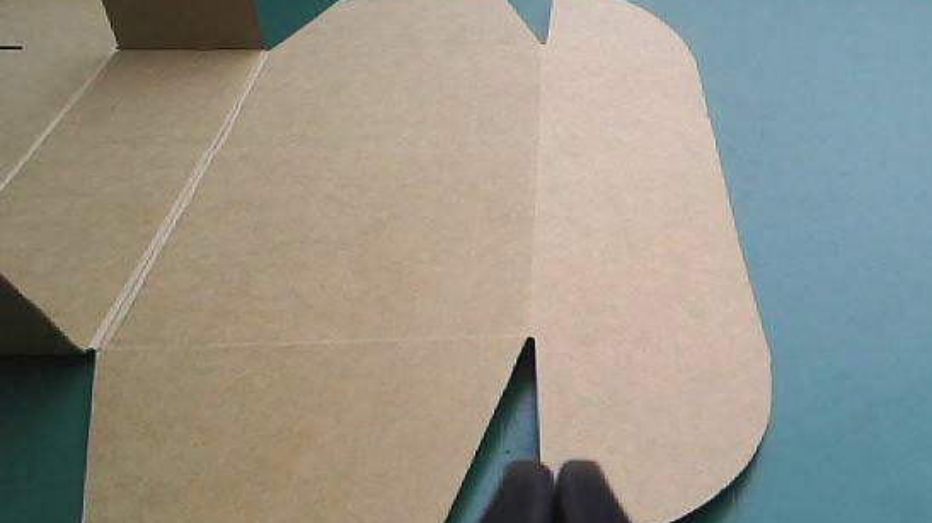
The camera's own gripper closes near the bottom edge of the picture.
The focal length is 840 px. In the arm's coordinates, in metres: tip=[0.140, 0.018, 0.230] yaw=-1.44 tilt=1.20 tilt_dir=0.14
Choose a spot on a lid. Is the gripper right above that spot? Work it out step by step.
Lid: pixel (391, 252)
Where the gripper would land: below the image
Error right in the image: about -0.076 m
Error up in the image: about 0.241 m
Image right, in the arm's axes = (cos(yaw), sin(yaw)) = (cos(-1.44), sin(-1.44)) = (0.130, -0.991)
Image up, in the arm's axes = (-sin(yaw), cos(yaw)) = (0.991, 0.130)
Move = error right * image right + error up * image up = -0.076 * (0.130, -0.991) + 0.241 * (0.991, 0.130) = (0.229, 0.107) m
Target = tip + move = (0.140, 0.018) + (0.229, 0.107) = (0.369, 0.125) m
Distance to move = sqrt(0.229^2 + 0.107^2) = 0.253 m
Lined up (within 0.02 m)? 0.253 >= 0.02, so no
